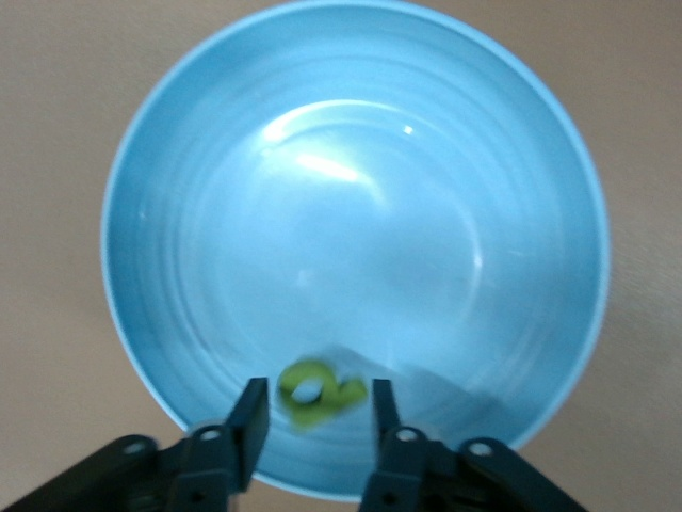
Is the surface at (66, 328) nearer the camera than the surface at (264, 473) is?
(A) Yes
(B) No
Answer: B
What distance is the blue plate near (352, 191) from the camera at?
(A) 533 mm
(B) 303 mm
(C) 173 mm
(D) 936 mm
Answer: C
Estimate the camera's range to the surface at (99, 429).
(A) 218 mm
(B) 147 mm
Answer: A
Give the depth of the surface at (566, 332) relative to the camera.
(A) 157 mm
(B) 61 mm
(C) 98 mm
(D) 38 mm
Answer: A
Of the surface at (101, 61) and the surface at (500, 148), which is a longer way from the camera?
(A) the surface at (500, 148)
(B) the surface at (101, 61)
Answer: B
